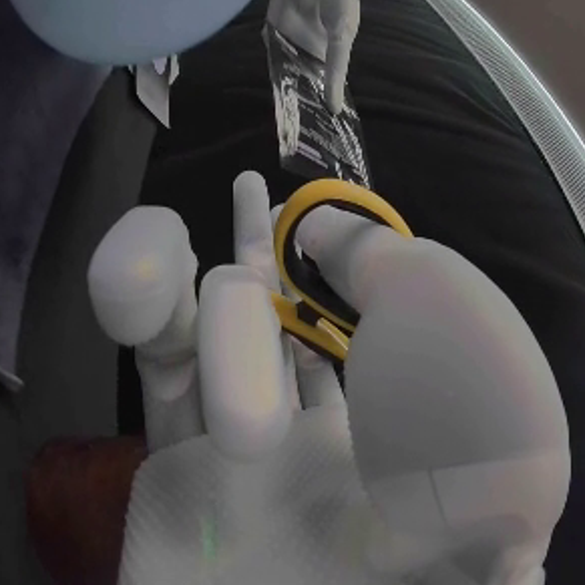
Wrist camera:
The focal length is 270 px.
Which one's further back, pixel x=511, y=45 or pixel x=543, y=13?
pixel x=511, y=45
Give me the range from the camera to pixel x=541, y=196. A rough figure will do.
34 inches
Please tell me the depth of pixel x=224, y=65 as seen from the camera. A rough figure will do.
36 inches
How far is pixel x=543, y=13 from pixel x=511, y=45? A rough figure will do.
11 inches
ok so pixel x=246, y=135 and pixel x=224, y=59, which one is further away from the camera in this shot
pixel x=224, y=59
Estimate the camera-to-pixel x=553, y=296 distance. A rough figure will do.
27 inches
